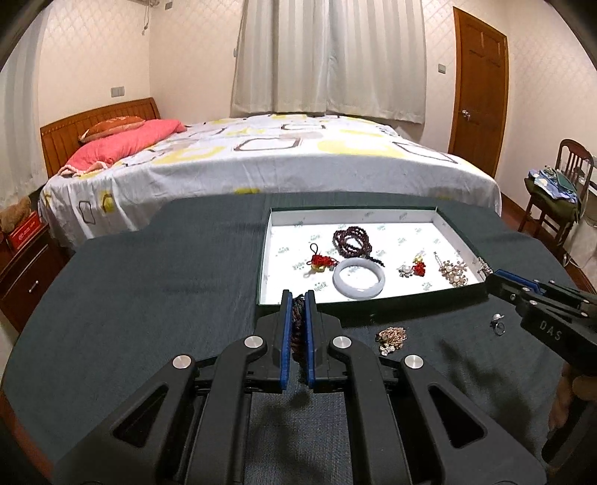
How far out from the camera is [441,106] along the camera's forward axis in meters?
1.58

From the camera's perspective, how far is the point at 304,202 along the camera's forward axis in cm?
52.1

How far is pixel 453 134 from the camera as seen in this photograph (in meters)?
1.71

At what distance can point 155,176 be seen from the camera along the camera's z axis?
23.29 inches

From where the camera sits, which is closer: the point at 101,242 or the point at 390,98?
the point at 101,242

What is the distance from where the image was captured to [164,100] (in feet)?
5.25

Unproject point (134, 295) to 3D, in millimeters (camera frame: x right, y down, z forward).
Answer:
(-238, 78, 263)

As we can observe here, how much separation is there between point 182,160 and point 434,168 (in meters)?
0.74

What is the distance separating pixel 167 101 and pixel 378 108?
1.91 m

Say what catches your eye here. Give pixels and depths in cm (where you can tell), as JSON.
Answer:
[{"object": "nightstand", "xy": [22, 269]}, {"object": "red knot charm", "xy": [321, 260], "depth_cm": 30.4}, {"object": "bed", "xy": [280, 160], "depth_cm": 57.3}, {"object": "chair", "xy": [551, 204]}, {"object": "pearl brooch", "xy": [453, 271], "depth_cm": 28.0}, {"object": "silver ring", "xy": [498, 323]}]

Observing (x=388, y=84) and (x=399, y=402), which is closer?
(x=399, y=402)

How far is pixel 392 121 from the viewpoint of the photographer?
5.589ft

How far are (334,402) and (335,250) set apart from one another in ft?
0.73

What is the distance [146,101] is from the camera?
1470mm

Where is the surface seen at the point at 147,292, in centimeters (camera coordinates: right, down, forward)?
(-21.5, 7.2, 27.0)

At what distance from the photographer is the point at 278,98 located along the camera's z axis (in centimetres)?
159.0

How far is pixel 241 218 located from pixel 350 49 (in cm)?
179.7

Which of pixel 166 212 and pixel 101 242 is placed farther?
pixel 166 212
